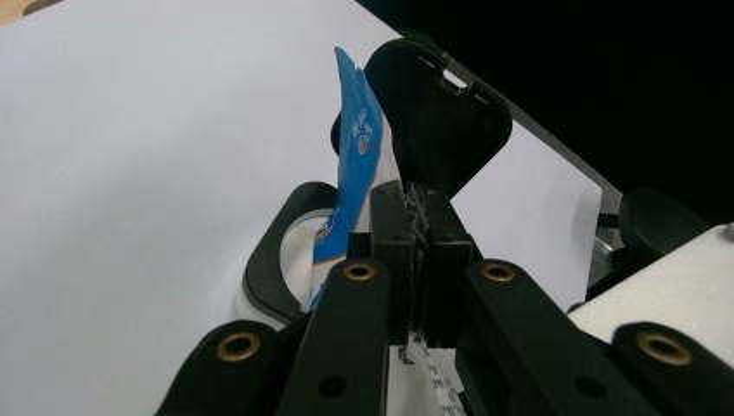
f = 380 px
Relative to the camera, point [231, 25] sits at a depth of 33.5 centimetres.
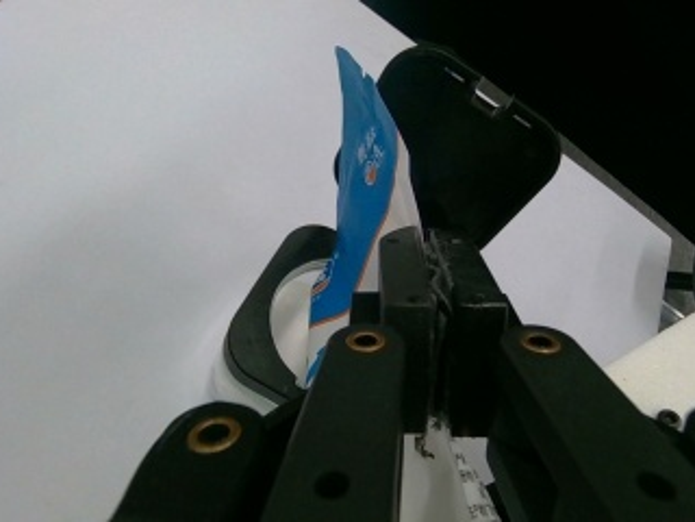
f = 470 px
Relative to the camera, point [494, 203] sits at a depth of 18.3 centimetres.
